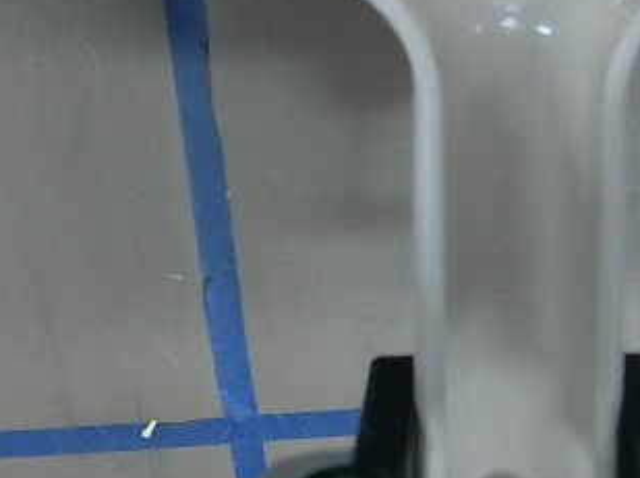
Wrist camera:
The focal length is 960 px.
What's the z-distance of the spot at pixel column 380, row 3 from the camera? No need to be exact.
Answer: 14 cm.
What is the Euclidean distance between the spot at pixel column 114, row 220 and the spot at pixel column 56, row 452? No need to be exact.
Answer: 7 cm.
If I'm looking through this camera, how far away is the spot at pixel column 110, row 414? No need to be exact.
Answer: 28 cm.
Please verify whether the lens is less than 10 cm from the spot at pixel column 114, row 220. Yes or no?
Answer: No.
The spot at pixel column 146, row 44 and the spot at pixel column 576, row 286: which is further from the camera?
Answer: The spot at pixel column 146, row 44.
Depth to the spot at pixel column 56, row 452, please. No need to be exact.
Answer: 28 cm.
